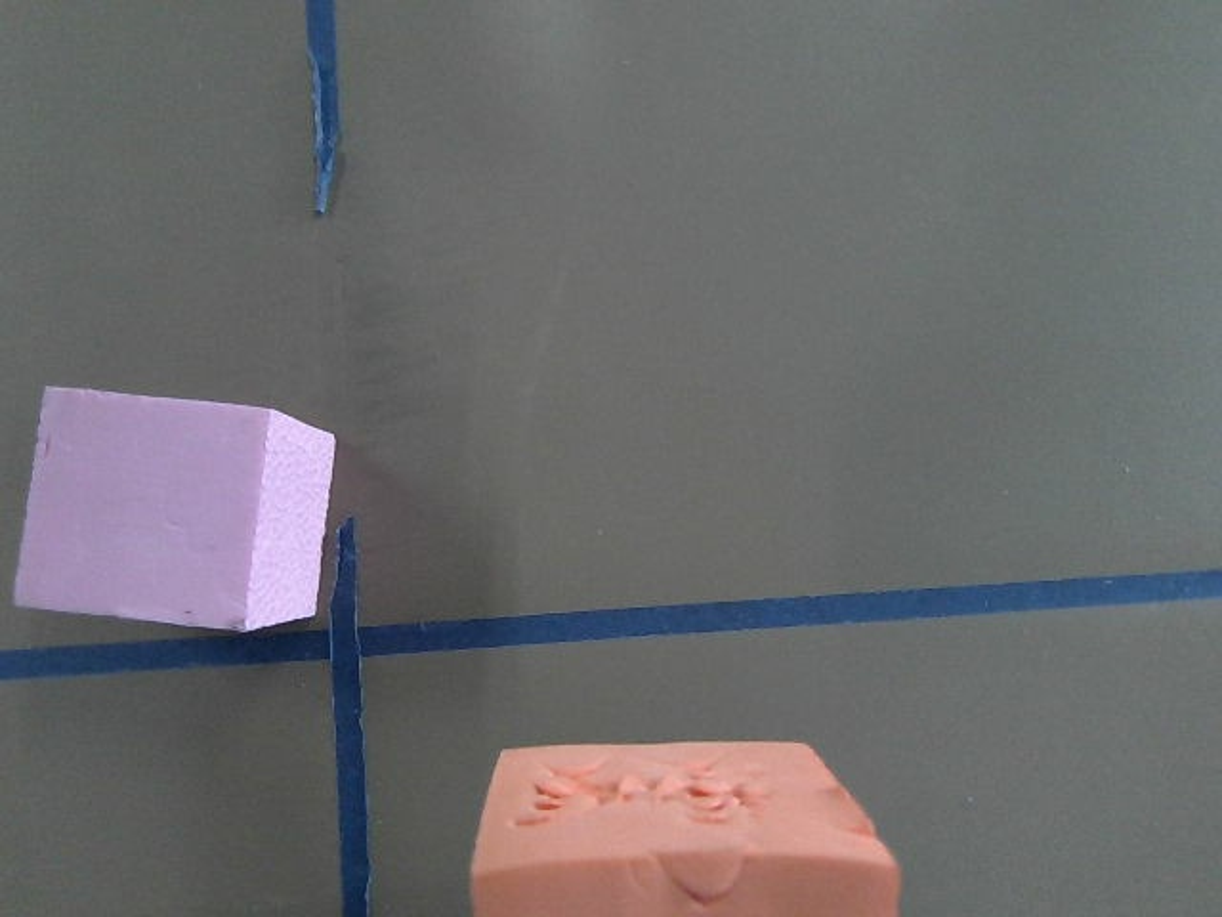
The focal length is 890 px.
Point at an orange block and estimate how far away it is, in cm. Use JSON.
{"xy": [684, 831], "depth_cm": 13.1}
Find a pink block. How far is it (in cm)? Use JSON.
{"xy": [168, 507], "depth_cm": 23.5}
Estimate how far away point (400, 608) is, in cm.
29.1
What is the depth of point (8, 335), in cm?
29.8
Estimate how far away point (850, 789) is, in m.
0.288
